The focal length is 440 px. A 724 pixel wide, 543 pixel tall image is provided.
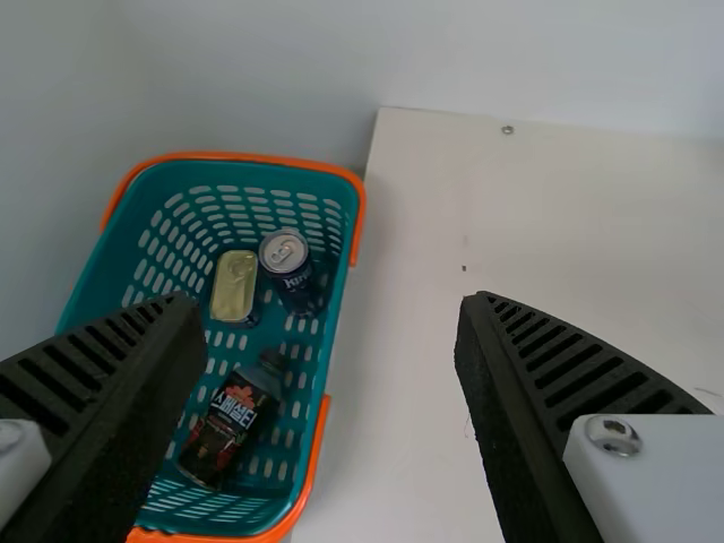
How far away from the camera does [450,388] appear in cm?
42.9

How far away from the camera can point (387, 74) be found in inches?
21.33

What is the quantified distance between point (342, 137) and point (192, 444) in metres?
0.451

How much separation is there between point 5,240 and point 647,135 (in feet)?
2.454

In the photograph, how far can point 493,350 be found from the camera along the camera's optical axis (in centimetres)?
9.6

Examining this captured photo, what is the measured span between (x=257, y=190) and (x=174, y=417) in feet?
1.550

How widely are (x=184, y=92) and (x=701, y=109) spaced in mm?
661

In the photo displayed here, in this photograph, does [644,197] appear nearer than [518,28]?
No

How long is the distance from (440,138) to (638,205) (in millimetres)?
244

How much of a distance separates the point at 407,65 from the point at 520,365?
0.508 metres

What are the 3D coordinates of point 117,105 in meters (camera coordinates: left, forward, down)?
(0.318, 0.568, -0.206)

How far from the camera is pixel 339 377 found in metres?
0.440

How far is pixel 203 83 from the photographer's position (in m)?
0.606

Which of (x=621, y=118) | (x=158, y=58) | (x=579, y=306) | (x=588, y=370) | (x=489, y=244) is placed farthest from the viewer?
(x=158, y=58)

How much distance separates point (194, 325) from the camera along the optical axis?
0.369 feet

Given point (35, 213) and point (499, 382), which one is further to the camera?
point (35, 213)

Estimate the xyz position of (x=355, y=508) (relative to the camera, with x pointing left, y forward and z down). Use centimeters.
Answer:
(0.5, 38.8, 21.6)

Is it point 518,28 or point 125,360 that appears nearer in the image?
point 125,360

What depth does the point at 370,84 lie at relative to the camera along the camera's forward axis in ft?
1.838

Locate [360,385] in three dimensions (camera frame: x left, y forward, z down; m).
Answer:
(0.002, 0.435, 0.119)

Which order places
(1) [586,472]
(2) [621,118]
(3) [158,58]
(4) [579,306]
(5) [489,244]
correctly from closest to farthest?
(1) [586,472]
(4) [579,306]
(5) [489,244]
(2) [621,118]
(3) [158,58]

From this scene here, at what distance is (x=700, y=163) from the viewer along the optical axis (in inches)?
20.65

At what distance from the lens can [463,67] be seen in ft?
1.692
